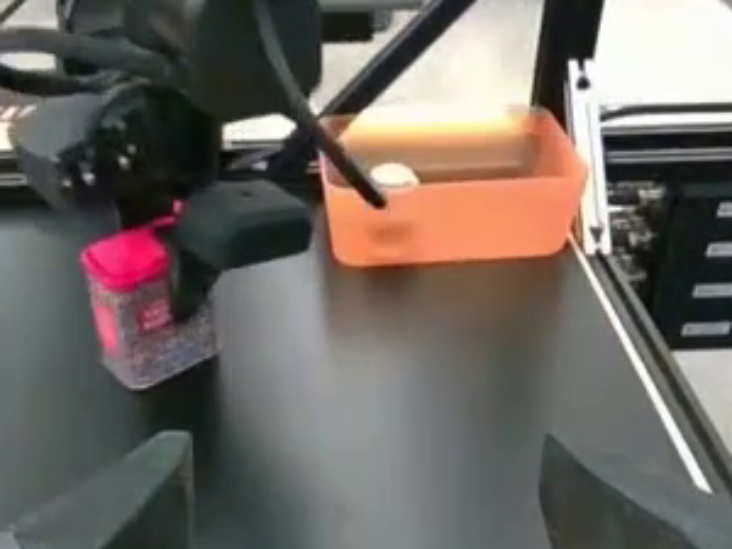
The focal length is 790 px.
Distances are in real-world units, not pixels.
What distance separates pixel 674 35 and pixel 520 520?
3.475 metres

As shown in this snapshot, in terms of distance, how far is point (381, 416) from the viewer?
0.453 meters

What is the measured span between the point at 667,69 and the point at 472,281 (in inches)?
113.88

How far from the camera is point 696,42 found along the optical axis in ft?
11.167

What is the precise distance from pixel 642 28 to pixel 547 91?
10.520 feet

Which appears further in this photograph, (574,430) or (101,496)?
(574,430)

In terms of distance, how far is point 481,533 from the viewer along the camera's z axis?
387 millimetres

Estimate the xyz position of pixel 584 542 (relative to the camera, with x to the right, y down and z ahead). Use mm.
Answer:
(25, 32, 93)

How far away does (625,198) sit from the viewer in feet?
2.364

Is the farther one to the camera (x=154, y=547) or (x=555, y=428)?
(x=555, y=428)

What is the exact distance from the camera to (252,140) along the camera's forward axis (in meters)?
0.720

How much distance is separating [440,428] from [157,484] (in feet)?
1.230

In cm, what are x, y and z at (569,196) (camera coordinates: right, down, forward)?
(14.0, -5.3, 57.0)

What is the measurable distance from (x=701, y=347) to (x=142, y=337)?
0.563 m

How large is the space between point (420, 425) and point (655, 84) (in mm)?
2884

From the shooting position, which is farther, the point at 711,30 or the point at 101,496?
the point at 711,30

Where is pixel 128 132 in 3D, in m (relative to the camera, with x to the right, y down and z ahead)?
(-0.114, -0.067, 0.372)

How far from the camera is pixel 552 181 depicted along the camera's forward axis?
562mm

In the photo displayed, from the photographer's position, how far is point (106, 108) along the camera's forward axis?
0.374m

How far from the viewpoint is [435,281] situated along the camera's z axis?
1.863ft

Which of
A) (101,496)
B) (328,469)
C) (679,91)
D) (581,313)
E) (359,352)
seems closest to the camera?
(101,496)

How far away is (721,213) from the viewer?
2.327 feet

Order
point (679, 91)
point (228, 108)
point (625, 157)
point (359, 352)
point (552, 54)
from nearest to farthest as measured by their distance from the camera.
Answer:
point (228, 108) → point (359, 352) → point (552, 54) → point (625, 157) → point (679, 91)
